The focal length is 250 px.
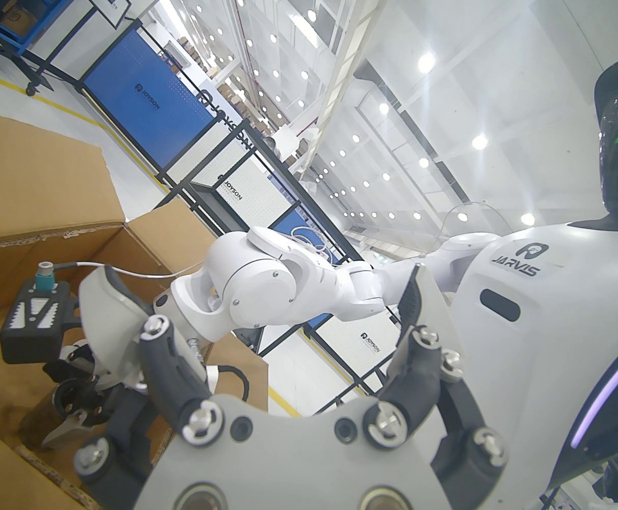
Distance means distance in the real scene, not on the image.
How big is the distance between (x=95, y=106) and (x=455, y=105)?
569.7 centimetres

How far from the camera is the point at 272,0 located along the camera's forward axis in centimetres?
444.0

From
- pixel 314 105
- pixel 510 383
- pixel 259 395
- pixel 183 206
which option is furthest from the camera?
pixel 314 105

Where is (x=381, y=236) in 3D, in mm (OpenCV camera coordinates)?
(1992, -514, 6881)

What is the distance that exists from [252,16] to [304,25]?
1.299 meters

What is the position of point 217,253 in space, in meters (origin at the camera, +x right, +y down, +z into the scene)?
(-0.096, -0.001, 0.254)

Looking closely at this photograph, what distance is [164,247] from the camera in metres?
0.391

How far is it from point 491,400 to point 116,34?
13.498 feet

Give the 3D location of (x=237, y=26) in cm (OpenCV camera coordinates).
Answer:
(-156.3, -504.5, 507.0)

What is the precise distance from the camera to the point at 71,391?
0.211 m

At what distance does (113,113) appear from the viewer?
8.566 feet

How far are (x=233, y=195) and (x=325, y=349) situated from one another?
7.818ft

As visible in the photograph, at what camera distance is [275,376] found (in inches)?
81.19

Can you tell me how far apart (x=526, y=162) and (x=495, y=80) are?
1.514m

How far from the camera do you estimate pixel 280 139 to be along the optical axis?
19.974 ft

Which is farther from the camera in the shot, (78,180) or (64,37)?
(64,37)

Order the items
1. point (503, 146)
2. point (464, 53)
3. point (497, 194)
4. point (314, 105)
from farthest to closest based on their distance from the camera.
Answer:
point (314, 105), point (497, 194), point (503, 146), point (464, 53)

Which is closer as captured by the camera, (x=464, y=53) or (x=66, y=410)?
(x=66, y=410)

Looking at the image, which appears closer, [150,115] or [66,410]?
[66,410]

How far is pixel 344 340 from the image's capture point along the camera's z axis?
3396 millimetres

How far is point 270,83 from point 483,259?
7.325 metres

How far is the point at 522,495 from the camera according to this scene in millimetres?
254

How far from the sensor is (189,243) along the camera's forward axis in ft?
1.398
